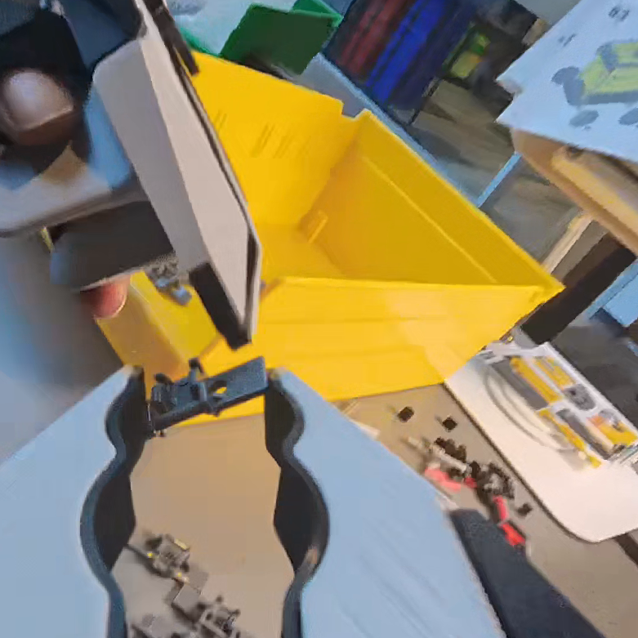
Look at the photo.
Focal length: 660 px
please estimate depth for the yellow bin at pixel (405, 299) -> about 13.1 in
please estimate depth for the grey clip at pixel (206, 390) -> about 5.3 in
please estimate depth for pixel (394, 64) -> about 205.5 in
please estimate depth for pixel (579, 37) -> about 20.5 in
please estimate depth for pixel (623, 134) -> about 17.9 in
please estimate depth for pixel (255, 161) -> about 20.0 in
